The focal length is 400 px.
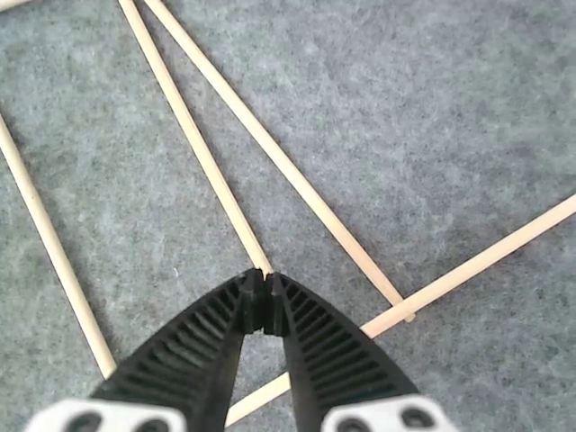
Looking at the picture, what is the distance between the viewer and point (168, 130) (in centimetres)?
17.3

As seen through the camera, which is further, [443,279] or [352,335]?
[443,279]

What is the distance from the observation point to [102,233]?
6.71 inches

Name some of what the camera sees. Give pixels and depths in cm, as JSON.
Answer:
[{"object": "outer chopstick", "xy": [468, 266], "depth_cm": 15.4}]

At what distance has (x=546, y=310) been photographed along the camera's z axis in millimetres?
151

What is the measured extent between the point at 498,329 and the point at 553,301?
23mm

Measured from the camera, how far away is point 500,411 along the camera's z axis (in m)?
0.15

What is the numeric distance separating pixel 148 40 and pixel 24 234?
0.323ft

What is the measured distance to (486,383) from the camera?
0.491 ft

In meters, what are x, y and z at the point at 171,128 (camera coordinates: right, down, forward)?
(-0.053, -0.038, 0.173)

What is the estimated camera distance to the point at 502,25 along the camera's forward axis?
0.16m

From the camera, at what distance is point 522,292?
0.15 m

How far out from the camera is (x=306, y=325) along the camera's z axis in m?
0.11

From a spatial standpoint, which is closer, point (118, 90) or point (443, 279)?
point (443, 279)

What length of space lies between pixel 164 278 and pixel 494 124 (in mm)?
145

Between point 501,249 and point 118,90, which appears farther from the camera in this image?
point 118,90

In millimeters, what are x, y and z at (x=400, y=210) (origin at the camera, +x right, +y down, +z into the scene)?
(41, -3, 160)

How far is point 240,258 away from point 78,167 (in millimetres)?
81
